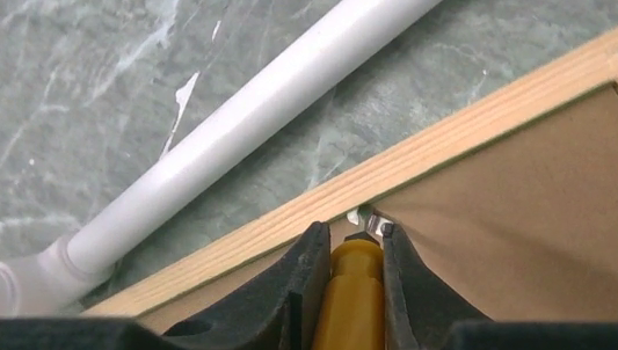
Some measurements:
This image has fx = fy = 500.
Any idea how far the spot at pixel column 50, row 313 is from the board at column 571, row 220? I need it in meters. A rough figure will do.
Around 0.27 m.
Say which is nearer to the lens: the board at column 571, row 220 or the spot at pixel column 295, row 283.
The spot at pixel column 295, row 283.
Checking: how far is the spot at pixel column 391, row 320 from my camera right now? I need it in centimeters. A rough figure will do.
About 8 cm from the camera.
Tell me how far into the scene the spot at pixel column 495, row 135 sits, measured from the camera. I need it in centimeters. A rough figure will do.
18 cm, roughly.
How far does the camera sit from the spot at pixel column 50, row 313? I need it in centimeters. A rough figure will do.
It's about 29 cm away.
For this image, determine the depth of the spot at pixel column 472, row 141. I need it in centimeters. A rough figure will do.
Looks like 18 cm.
